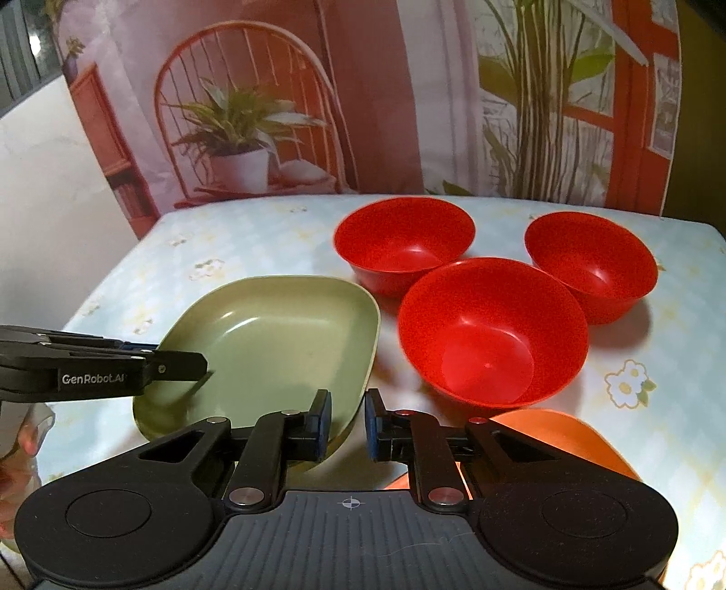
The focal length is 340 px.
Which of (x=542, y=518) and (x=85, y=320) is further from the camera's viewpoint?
(x=85, y=320)

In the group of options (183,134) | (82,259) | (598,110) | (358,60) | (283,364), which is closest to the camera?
(283,364)

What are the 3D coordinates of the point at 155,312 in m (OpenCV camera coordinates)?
(-0.225, -0.006, 0.343)

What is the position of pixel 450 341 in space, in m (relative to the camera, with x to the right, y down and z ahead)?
(0.070, 0.016, 0.232)

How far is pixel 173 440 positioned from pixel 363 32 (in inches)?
19.32

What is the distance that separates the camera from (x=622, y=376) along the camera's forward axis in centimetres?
18.5

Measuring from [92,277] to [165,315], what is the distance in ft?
2.891

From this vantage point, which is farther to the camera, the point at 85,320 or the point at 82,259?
the point at 82,259

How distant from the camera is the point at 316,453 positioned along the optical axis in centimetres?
9.0

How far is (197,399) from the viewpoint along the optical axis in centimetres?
18.3

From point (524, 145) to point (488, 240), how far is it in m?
0.192

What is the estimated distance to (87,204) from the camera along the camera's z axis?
78.8cm

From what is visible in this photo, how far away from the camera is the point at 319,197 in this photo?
1.541ft

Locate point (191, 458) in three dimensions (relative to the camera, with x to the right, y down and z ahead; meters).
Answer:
(-0.036, 0.031, 0.065)

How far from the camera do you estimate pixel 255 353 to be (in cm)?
20.6

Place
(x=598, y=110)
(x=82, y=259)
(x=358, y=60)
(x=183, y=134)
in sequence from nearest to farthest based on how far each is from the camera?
1. (x=598, y=110)
2. (x=358, y=60)
3. (x=183, y=134)
4. (x=82, y=259)

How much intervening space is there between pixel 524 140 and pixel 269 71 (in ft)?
1.284

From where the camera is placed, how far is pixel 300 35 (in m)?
0.353

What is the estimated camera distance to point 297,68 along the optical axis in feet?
1.306

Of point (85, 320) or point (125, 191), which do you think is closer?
point (85, 320)

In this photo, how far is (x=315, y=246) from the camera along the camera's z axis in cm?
37.2

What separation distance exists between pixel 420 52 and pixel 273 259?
1.096 feet

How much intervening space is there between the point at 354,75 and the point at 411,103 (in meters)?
0.091
